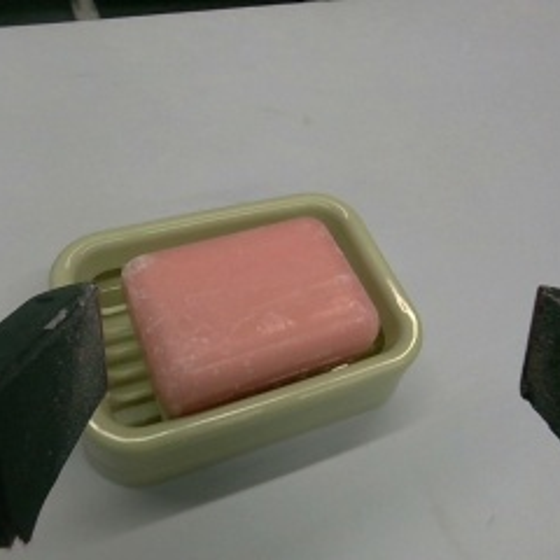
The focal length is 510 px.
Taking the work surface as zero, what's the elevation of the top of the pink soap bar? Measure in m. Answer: It reaches 0.05 metres.
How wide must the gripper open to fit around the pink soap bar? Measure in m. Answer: About 0.07 metres.
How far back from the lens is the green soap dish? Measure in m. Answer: 0.15 metres.
